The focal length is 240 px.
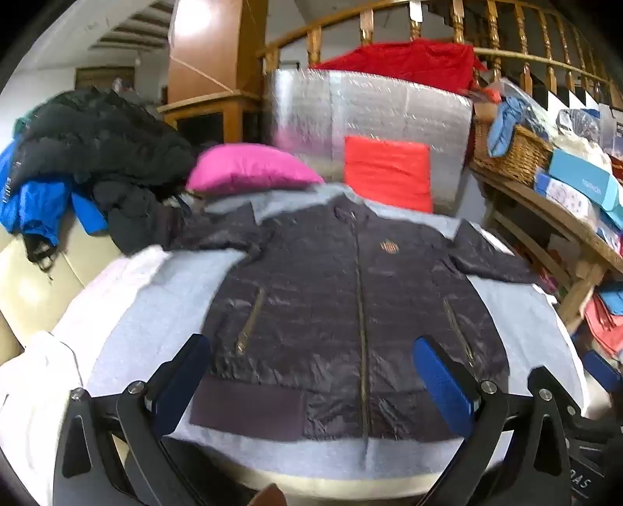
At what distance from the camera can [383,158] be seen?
87.8cm

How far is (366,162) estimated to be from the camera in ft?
2.905

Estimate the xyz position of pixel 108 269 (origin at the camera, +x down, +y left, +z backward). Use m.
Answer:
(-0.001, 0.461, -0.400)

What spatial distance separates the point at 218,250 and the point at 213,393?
0.291 meters

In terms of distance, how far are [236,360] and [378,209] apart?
587 mm

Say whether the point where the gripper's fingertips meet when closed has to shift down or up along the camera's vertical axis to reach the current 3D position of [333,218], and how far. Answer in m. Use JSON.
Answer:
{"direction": "up", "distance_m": 0.158}

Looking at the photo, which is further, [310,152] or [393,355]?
[310,152]

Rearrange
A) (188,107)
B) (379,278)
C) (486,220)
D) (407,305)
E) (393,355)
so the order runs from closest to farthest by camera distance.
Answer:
(393,355) < (407,305) < (379,278) < (188,107) < (486,220)

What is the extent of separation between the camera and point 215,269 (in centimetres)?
41.1

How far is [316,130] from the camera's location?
3.259ft

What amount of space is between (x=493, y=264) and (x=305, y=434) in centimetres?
55.9

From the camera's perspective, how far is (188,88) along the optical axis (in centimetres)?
70.8

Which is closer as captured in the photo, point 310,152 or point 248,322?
point 248,322

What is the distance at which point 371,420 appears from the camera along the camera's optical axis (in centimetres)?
23.6

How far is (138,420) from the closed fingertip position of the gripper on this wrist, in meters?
0.099

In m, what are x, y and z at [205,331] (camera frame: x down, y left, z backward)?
(0.084, 0.143, -0.295)

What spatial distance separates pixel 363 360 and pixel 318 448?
12.5 cm

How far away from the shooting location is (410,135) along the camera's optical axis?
0.915 meters

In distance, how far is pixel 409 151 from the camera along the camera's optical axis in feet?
2.857

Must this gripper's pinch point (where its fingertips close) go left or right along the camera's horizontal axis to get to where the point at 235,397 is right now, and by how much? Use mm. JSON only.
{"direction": "left", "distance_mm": 88}

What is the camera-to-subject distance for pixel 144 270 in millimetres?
405

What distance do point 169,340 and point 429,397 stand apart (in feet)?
1.193

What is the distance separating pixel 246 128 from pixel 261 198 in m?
0.561

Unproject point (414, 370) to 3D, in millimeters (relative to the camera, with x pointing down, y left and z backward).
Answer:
(130, -133, -268)

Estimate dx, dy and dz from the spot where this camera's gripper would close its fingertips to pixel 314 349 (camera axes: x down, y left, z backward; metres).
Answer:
(0.066, -0.004, -0.161)

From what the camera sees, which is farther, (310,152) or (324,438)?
(310,152)

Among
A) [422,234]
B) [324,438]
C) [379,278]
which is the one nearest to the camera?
[324,438]
